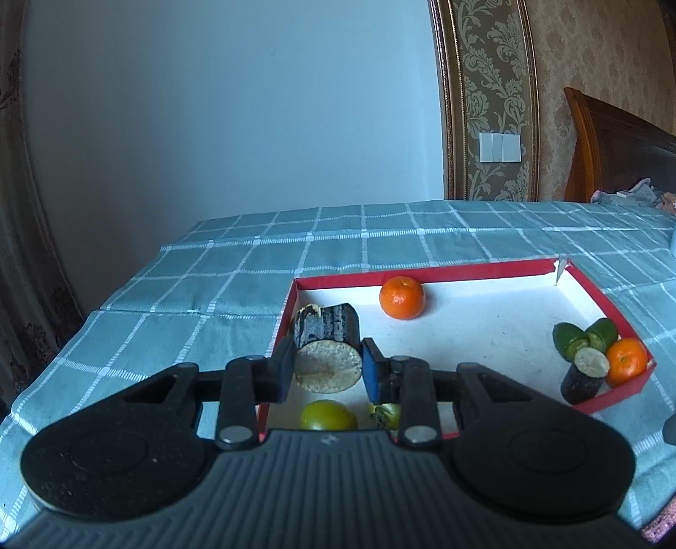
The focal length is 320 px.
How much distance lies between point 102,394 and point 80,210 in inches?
30.69

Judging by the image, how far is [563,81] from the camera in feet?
2.614

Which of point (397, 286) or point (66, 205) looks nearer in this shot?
point (397, 286)

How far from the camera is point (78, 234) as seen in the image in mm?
740

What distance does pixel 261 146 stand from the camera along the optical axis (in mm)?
775

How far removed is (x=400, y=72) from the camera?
2.405ft

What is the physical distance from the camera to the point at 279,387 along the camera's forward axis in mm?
98

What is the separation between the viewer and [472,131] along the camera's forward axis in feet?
2.538

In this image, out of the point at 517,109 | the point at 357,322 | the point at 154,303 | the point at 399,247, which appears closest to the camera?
the point at 357,322

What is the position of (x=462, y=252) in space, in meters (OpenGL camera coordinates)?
(0.190, 0.021, -0.420)

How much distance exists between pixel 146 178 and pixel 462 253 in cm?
79.8

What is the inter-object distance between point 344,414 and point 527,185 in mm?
1026

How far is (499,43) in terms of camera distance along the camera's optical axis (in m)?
0.670

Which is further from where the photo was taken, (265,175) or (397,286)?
(265,175)

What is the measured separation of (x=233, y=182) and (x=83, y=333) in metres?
0.583

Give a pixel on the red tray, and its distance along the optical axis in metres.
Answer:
(465,270), 0.315 metres

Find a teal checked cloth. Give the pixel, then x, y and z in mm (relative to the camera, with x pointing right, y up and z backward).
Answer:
(211,279), at (-164, -16, -420)

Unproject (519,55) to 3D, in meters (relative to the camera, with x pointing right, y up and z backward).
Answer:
(0.608, 0.676, -0.694)

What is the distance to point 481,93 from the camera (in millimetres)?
729
